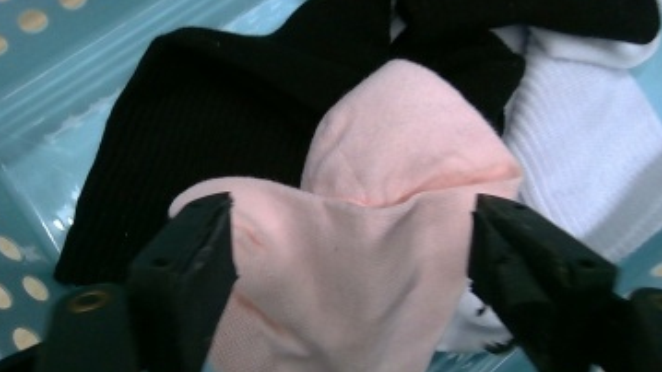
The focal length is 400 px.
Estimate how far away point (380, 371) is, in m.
0.122
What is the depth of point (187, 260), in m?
0.072
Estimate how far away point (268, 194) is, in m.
0.127
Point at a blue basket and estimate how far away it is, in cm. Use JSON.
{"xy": [32, 63], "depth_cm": 14.1}
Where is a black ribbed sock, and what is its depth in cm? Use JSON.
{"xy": [225, 102], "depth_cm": 14.5}
